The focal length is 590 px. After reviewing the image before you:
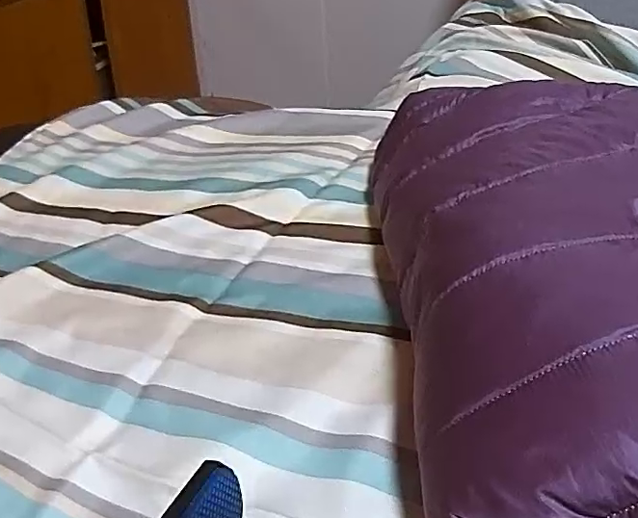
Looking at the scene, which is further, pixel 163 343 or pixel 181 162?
pixel 181 162

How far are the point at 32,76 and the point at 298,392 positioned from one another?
123.3 centimetres

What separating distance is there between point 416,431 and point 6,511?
0.729 ft

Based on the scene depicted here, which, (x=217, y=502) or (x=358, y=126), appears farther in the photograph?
(x=358, y=126)

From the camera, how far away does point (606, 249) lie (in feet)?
0.784

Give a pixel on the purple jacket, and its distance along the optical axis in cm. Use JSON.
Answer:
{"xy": [632, 316], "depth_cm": 20.5}

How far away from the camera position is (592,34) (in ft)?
2.731

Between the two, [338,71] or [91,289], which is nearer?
[91,289]

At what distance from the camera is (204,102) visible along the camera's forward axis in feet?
2.165

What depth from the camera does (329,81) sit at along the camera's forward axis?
159.1 cm

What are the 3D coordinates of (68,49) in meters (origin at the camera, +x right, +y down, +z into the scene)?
(-0.632, -0.498, 1.303)

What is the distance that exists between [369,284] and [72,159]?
386 millimetres

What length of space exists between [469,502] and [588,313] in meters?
0.086

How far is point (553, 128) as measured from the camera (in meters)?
0.337

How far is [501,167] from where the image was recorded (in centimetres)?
31.7

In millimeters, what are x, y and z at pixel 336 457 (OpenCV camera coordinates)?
(6, 93, 273)

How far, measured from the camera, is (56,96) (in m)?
1.305

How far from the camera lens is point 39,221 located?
1.691ft
